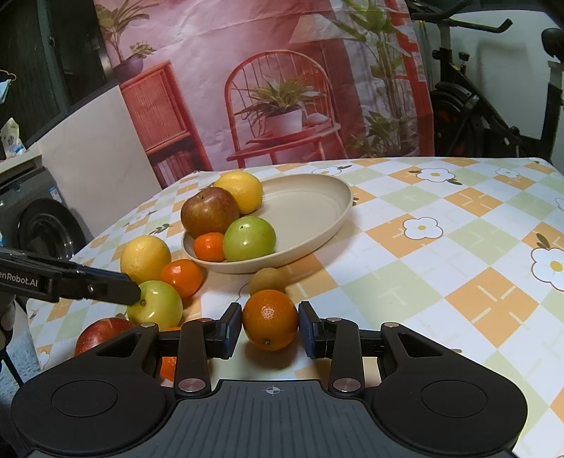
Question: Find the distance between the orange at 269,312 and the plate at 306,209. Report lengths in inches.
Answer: Roughly 7.7 in

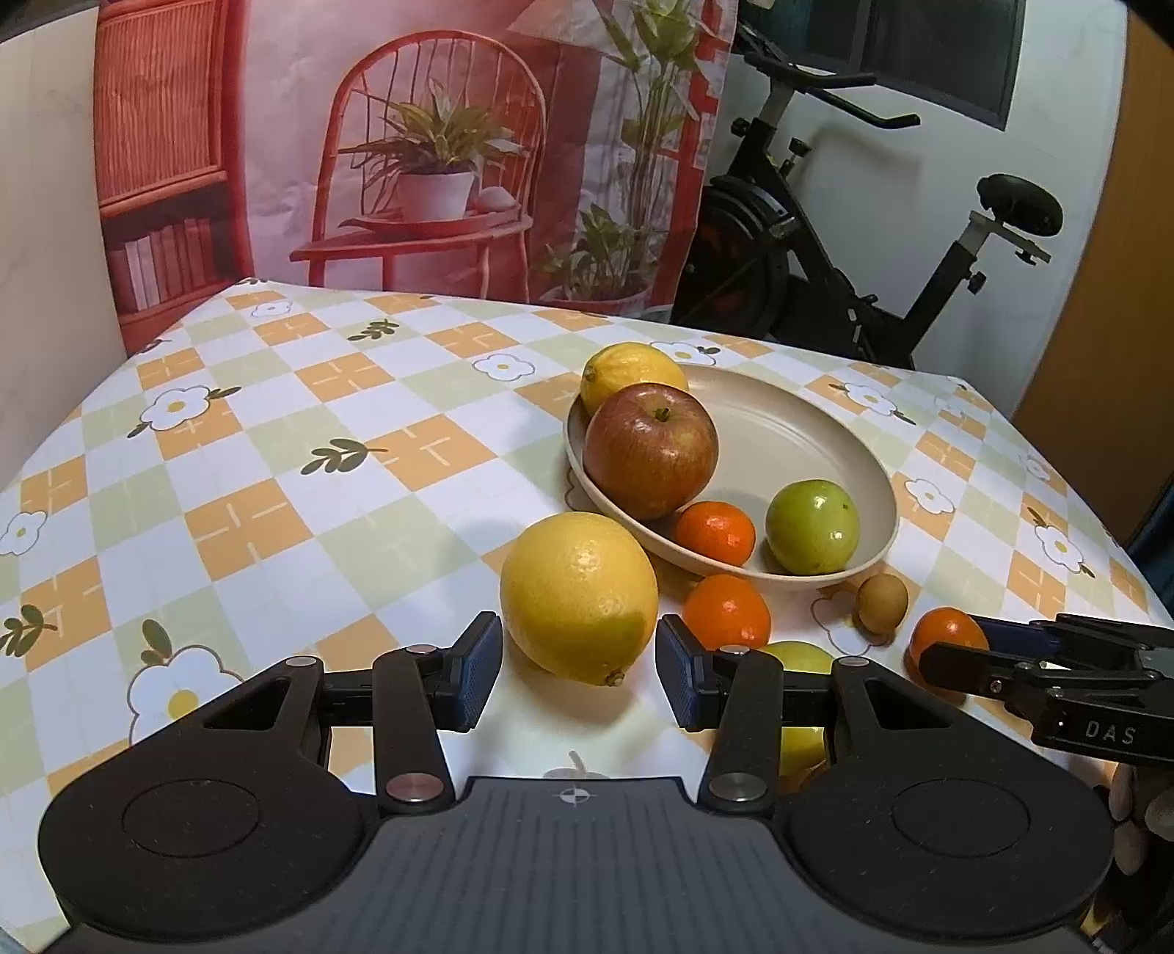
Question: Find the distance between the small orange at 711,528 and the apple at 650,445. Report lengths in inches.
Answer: Roughly 1.7 in

